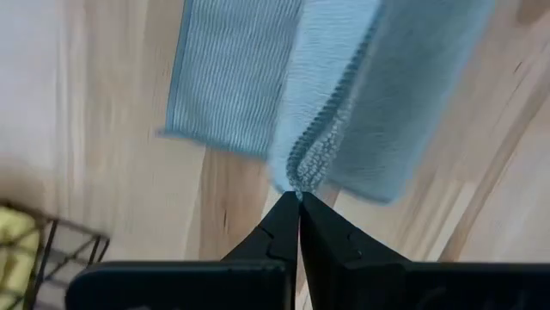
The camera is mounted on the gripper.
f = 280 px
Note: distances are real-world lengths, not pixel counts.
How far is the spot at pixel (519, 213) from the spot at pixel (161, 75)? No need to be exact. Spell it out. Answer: twenty-five centimetres
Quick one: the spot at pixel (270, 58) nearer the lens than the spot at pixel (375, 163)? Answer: yes
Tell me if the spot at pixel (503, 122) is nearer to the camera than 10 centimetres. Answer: no
